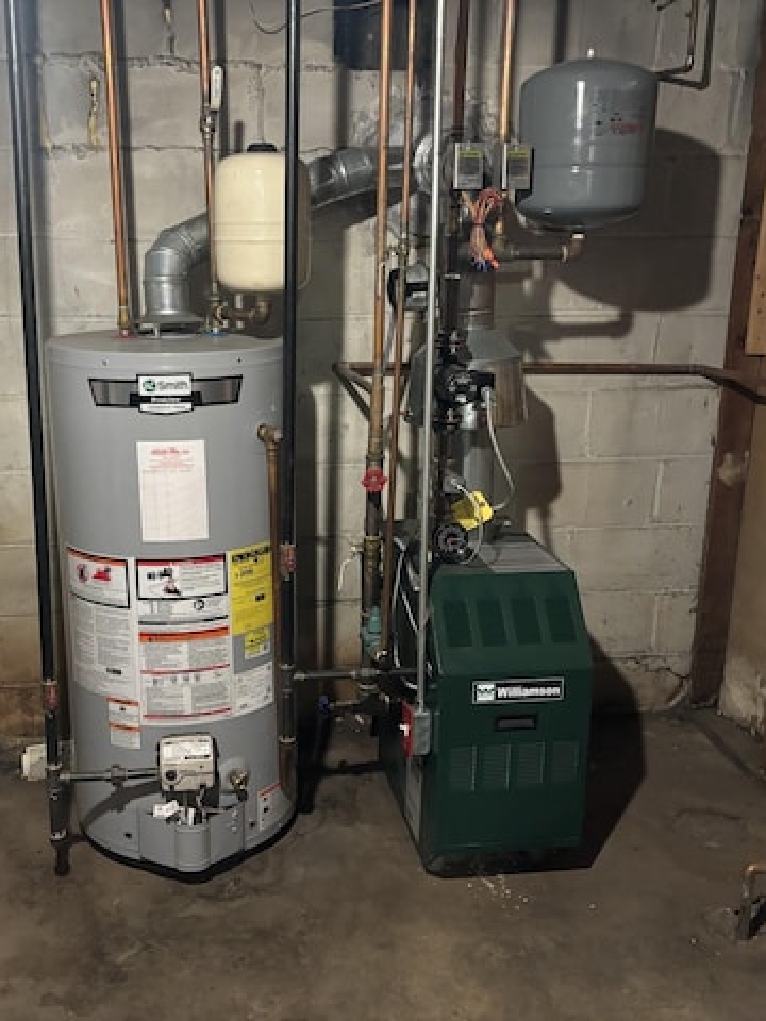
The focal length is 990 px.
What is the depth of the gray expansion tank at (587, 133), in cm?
204.9
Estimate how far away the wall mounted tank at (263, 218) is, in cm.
209.0
